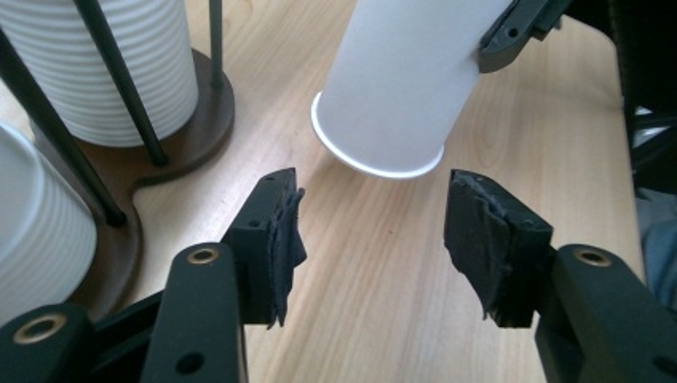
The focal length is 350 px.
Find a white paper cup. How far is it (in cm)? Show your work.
Position in the image: (388, 102)
Endpoints: (342, 44), (465, 98)
Size in pixels = √((465 − 342)² + (98 − 44)²) = 134 px
True size ≈ 6.0 cm
Depth = focal length × true size / size in pixels = 350 × 6.0 / 134 = 15.7 cm
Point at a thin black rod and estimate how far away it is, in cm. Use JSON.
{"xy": [147, 133], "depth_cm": 16.0}
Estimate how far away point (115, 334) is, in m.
0.06
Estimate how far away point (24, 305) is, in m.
0.13
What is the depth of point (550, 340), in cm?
6.7
